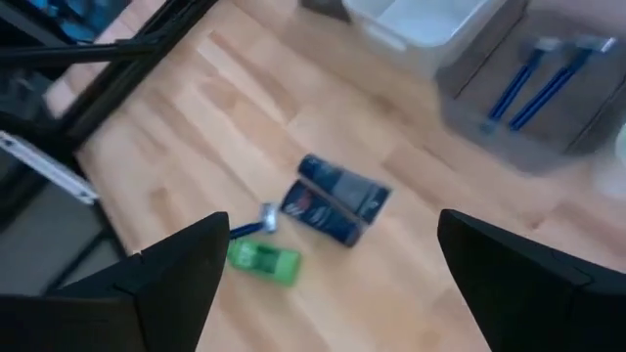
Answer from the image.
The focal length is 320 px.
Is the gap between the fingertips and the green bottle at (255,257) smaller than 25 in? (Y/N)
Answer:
Y
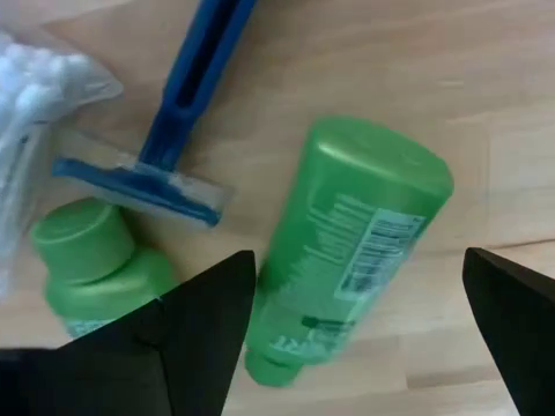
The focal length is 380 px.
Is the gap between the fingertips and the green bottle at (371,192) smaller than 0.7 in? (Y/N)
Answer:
N
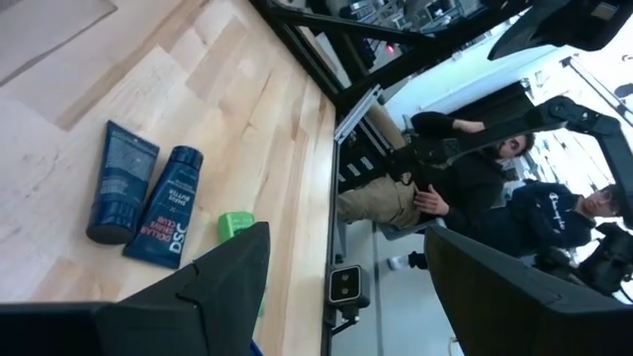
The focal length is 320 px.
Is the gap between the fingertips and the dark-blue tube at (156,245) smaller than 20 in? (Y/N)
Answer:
Y
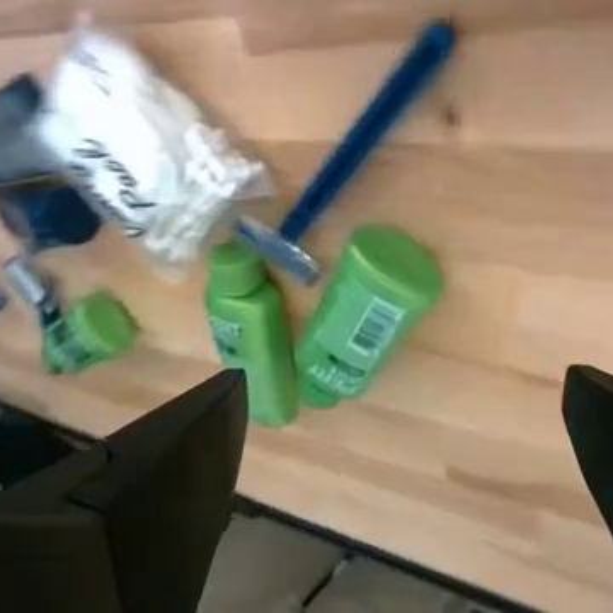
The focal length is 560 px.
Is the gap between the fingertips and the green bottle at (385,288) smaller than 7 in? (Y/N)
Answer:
Y
